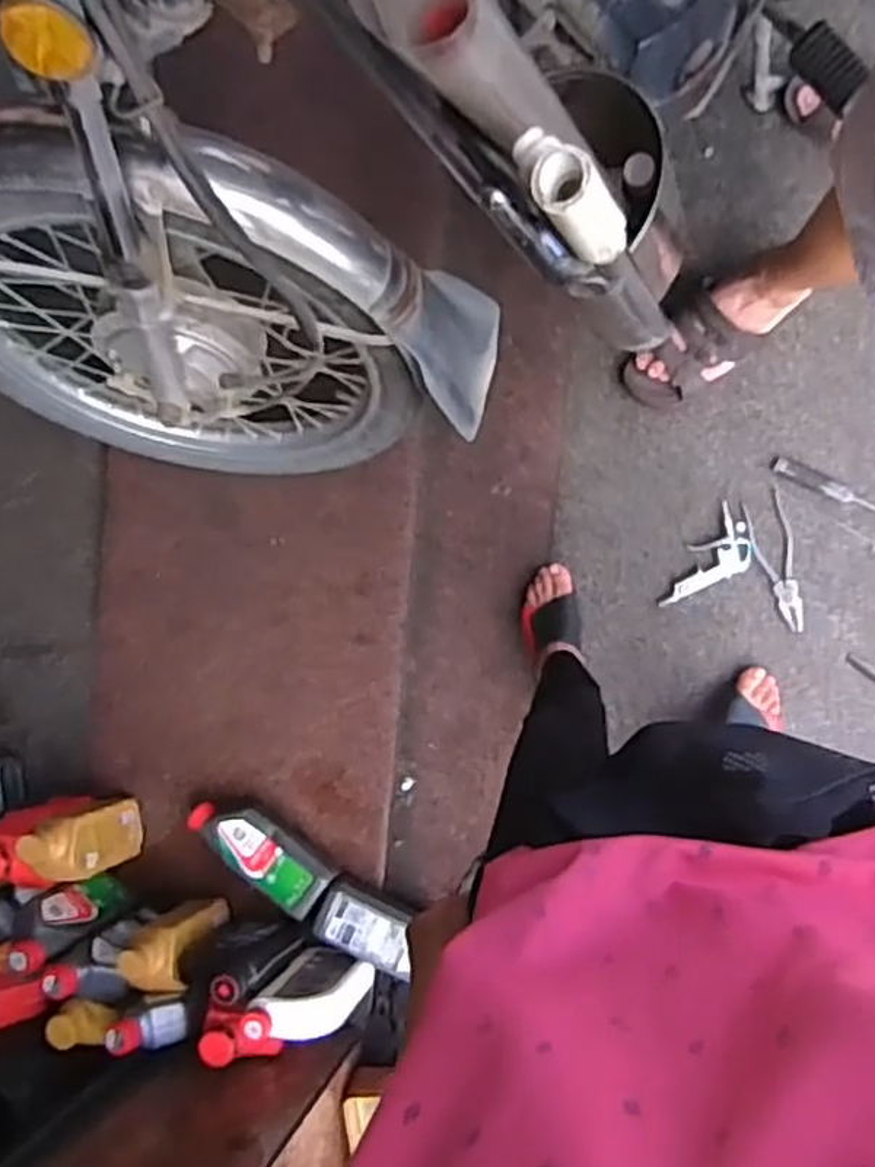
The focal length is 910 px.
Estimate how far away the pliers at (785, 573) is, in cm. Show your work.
Edge pixels: (770, 491), (804, 630)
Physical size parallel to the image plane ≈ 20.1 cm
Apparent size = √((804 − 770)² + (630 − 491)²) = 143 px
Distance = focal length × physical size / apparent size = 910 × 20.1 / 143 = 127.9 cm
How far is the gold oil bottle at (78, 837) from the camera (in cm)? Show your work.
Edge pixels: (16, 862), (142, 819)
Physical size parallel to the image plane ≈ 20.3 cm
Apparent size = √((142 − 16)² + (862 − 819)²) = 133 px
Distance = focal length × physical size / apparent size = 910 × 20.3 / 133 = 138.9 cm
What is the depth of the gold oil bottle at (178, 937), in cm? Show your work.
Edge pixels: (217, 897), (154, 994)
Physical size parallel to the image plane ≈ 17.6 cm
Apparent size = √((217 − 154)² + (994 − 897)²) = 116 px
Distance = focal length × physical size / apparent size = 910 × 17.6 / 116 = 138.1 cm
